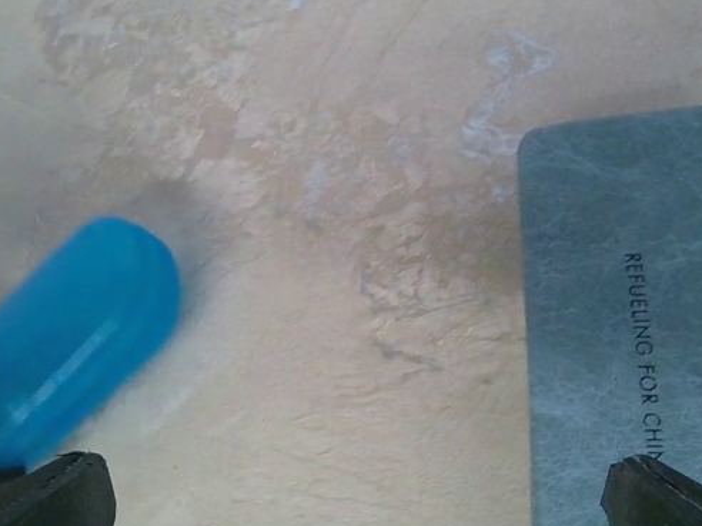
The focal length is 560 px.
(1) Tell me how far into the scene the point at (485, 74) sits, measured from the camera. Measure in m. Tell me briefly.
Solution: Looking through the camera, the point at (485, 74) is about 0.238 m away.
(2) distance from camera to the point at (654, 191), in m? Tell me briefly.
Solution: Measured from the camera, the point at (654, 191) is 0.172 m away.
(3) the camera and the point at (173, 422) less than 0.2 m apart?
Solution: No.
(4) What's the range from the camera to the point at (211, 151), in m? Tell me briefly.
Solution: The point at (211, 151) is at a depth of 0.275 m.
